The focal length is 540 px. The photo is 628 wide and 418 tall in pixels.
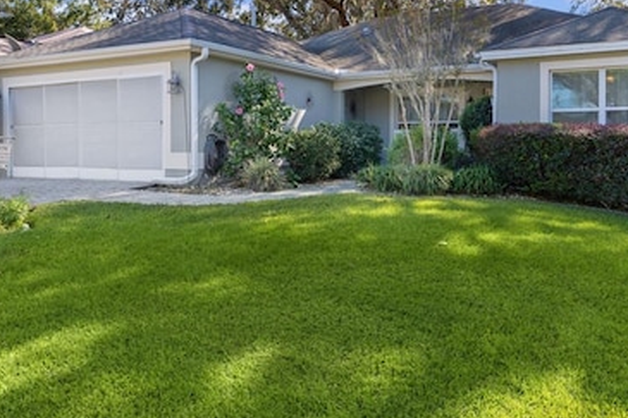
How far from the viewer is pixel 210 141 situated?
11.0m

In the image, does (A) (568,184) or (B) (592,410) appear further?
(A) (568,184)

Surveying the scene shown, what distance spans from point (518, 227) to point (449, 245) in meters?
1.12

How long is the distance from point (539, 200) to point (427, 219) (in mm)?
3337

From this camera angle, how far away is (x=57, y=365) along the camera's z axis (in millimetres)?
3200

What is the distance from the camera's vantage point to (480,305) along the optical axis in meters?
3.79

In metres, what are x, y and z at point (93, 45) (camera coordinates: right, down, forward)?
(-4.67, -3.51, 11.60)

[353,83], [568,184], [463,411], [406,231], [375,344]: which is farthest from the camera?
[353,83]

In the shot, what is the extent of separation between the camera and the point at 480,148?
30.3ft

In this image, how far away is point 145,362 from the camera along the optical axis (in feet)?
10.5

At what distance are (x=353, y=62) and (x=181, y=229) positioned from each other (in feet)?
34.3

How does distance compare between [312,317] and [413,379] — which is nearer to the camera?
[413,379]

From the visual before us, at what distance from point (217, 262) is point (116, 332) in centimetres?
130

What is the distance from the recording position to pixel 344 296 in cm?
397

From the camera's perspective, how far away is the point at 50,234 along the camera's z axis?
19.4ft

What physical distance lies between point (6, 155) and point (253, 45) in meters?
6.76

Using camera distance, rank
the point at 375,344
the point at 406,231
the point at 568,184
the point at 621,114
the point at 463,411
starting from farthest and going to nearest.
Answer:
the point at 621,114 → the point at 568,184 → the point at 406,231 → the point at 375,344 → the point at 463,411

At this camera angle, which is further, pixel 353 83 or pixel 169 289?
pixel 353 83

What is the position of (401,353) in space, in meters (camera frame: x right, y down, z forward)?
(0.52, 0.83, 3.22)

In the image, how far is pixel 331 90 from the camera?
14.5 metres

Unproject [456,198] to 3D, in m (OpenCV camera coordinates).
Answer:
(2.12, -0.16, 7.90)

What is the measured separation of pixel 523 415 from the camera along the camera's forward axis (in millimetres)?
2647

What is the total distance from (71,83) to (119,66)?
1.46 meters
